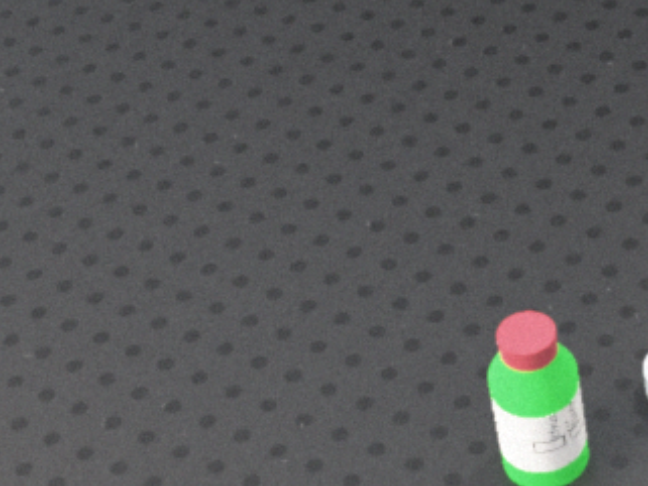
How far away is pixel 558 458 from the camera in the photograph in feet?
3.377

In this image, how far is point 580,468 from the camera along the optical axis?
1.046 m

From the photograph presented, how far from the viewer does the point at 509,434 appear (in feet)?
3.361

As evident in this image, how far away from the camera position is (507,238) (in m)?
1.191
